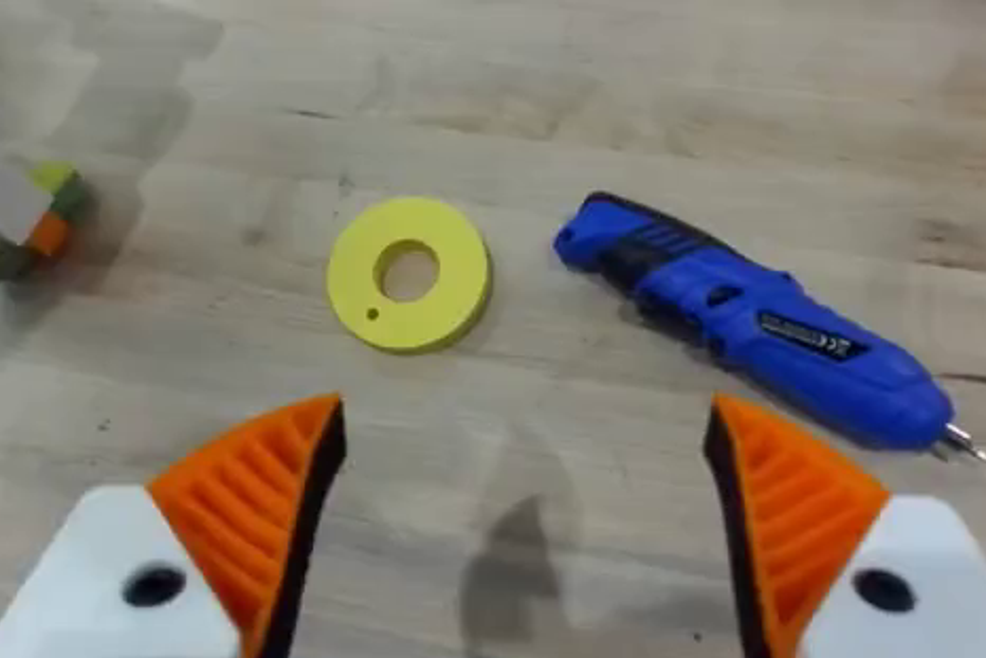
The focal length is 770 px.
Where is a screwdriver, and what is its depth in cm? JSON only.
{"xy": [756, 324], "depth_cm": 37.1}
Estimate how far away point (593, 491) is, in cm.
40.0
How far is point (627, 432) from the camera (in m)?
0.406
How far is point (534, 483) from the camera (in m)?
0.404
